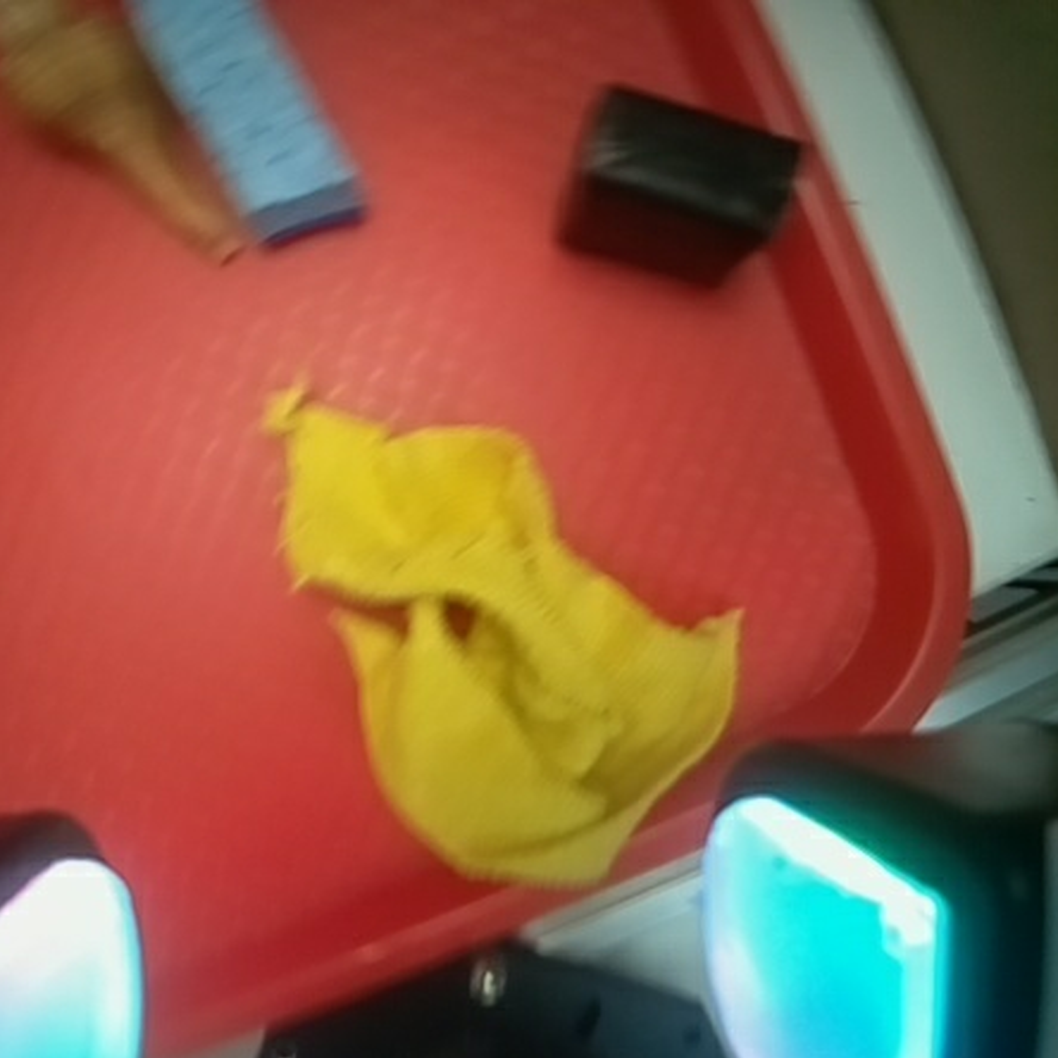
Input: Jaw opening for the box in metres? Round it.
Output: Roughly 0.05 metres
